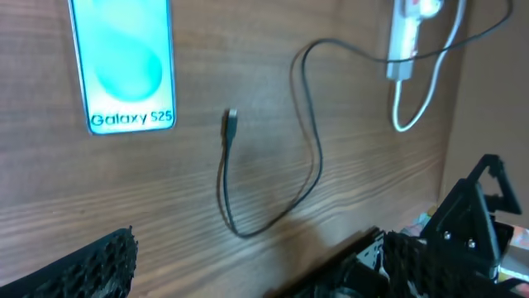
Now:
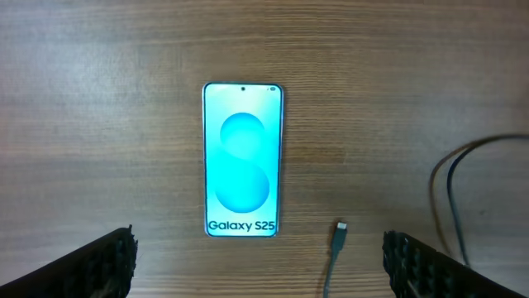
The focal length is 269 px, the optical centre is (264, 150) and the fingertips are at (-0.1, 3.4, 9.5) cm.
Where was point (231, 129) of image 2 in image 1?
out of view
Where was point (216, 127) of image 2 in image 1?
out of view
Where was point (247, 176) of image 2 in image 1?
[134, 55]
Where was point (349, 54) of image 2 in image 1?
out of view
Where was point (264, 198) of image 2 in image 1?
[157, 83]
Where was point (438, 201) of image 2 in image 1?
[296, 90]
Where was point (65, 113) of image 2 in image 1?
out of view
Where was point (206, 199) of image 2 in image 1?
[84, 86]
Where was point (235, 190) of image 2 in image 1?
[122, 74]
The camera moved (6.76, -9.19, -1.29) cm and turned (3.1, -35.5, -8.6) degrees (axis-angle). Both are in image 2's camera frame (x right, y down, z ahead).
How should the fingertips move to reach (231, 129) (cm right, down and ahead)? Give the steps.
Same point in image 1: out of view, so can't triangulate
Depth by eye ≈ 24.3 cm
Right of the camera ≈ -3.1 cm
Down from the camera ≈ -1.8 cm
From the fingertips = (right, down, depth) - fingertips = (-3.1, -1.8, 24.3) - (-0.1, 3.4, 9.5) = (-3.0, -5.2, 14.8) cm
If I closed now, would that point be between the fingertips? no
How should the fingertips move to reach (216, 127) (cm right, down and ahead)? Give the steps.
Same point in image 1: out of view, so can't triangulate
Depth by eye ≈ 24.2 cm
Right of the camera = (x - centre x) × depth / focal length = (216 - 264) × 24.2 / 269 = -4.3 cm
Down from the camera = (y - centre y) × depth / focal length = (127 - 150) × 24.2 / 269 = -2.1 cm
From the fingertips = (right, down, depth) - fingertips = (-4.3, -2.1, 24.2) - (-0.1, 3.4, 9.5) = (-4.2, -5.5, 14.7) cm
If I closed now, would that point be between the fingertips? no
